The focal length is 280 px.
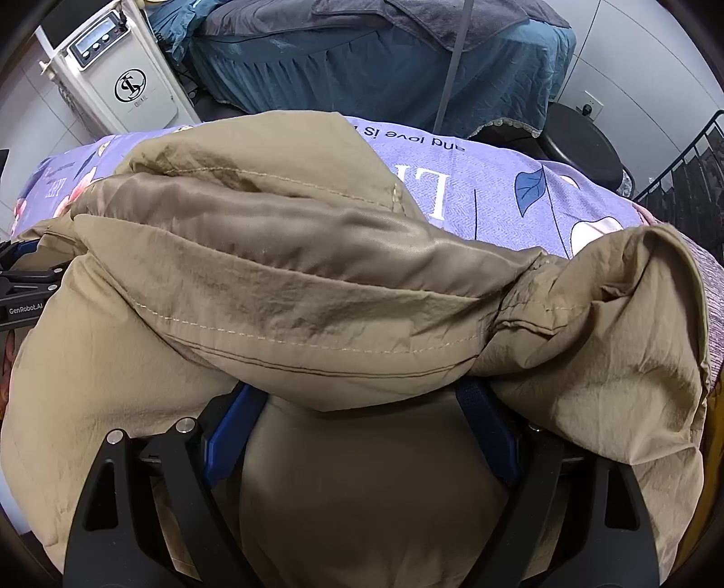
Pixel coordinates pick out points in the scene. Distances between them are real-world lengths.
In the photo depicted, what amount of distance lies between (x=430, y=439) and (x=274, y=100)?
3.811ft

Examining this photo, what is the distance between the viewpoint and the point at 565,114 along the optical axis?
1.679ft

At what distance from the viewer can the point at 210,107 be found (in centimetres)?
120.3

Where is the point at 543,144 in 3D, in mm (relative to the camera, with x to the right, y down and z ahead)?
(455, -373, 515)

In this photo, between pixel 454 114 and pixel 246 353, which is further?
pixel 454 114

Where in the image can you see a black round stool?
[584,145]

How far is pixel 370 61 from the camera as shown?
437mm

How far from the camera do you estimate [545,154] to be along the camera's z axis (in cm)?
53.1

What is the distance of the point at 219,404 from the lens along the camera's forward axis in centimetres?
7.7

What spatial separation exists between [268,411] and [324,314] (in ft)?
0.179

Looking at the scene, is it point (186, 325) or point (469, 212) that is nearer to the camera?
point (186, 325)

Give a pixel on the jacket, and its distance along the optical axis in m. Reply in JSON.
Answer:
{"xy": [317, 294], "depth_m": 0.071}

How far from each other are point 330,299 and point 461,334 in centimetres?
4.4

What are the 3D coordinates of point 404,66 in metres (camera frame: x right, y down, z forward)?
(0.084, -0.437, 0.405)

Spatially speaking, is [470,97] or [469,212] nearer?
[469,212]

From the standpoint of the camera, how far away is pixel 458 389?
99 mm

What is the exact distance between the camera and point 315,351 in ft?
0.253

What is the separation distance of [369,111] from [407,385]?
0.717 metres

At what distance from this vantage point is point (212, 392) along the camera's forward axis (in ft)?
0.279
